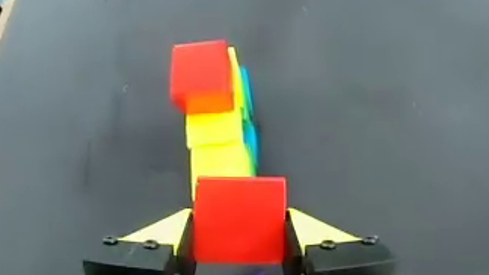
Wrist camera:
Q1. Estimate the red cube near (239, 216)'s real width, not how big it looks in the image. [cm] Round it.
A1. 3 centimeters

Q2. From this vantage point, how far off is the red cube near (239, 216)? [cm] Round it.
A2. 10 centimeters

